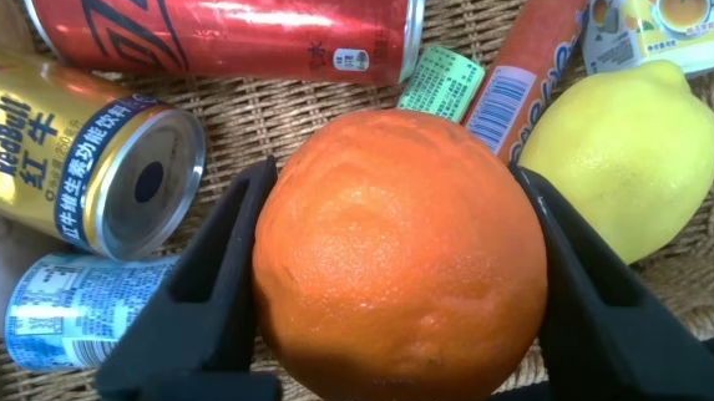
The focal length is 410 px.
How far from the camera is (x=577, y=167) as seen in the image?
5.56 inches

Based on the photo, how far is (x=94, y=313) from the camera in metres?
0.150

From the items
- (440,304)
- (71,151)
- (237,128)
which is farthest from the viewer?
(237,128)

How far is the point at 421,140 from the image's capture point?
3.27 inches

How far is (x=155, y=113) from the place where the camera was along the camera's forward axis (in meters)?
0.149

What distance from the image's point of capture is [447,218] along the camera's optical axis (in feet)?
0.240

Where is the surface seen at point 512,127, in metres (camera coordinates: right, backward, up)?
(0.062, -0.161, 0.029)

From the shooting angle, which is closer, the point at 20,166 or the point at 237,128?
the point at 20,166

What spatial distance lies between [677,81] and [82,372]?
0.291 metres

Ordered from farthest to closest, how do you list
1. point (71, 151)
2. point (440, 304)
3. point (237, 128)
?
1. point (237, 128)
2. point (71, 151)
3. point (440, 304)

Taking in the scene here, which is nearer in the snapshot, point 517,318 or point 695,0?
point 517,318

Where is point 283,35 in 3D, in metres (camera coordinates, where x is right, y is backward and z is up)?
(-0.027, -0.150, 0.062)

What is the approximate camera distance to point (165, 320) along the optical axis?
0.072 metres

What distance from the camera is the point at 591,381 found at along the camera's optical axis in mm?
71

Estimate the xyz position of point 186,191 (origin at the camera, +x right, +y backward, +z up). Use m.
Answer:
(-0.077, -0.184, 0.004)

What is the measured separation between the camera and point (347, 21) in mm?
147

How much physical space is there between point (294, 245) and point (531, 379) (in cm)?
11.1

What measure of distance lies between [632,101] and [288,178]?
0.125m

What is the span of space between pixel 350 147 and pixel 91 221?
0.347ft

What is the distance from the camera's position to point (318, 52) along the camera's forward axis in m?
0.153

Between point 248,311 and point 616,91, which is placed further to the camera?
point 616,91

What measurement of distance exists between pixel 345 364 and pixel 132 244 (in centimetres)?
12.3

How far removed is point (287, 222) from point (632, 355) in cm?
6.4
